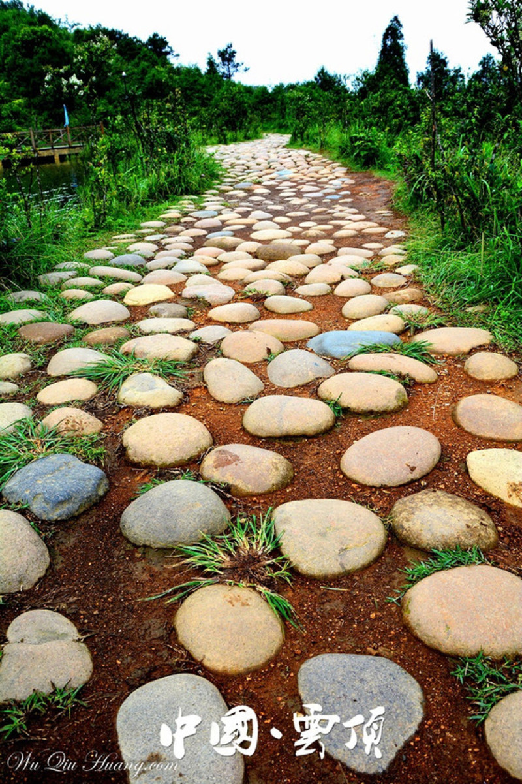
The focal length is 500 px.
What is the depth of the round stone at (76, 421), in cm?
182.8
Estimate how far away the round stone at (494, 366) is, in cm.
206.2
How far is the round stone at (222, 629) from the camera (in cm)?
111.8
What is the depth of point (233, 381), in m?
2.074
